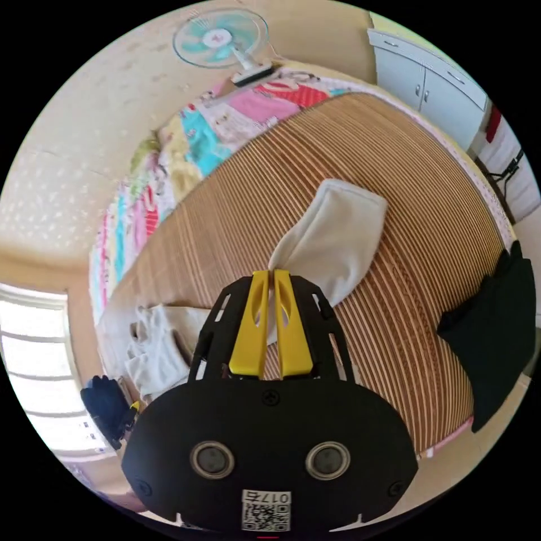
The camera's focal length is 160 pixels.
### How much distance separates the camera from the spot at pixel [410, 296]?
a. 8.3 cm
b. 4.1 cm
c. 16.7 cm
c

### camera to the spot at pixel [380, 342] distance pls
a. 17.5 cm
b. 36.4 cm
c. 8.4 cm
a

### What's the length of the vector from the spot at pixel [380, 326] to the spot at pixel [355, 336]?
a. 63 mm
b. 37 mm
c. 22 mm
b

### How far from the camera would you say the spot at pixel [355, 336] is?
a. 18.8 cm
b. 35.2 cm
a

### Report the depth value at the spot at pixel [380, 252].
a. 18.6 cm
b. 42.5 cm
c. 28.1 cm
a

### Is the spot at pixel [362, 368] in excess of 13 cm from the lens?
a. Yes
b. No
a

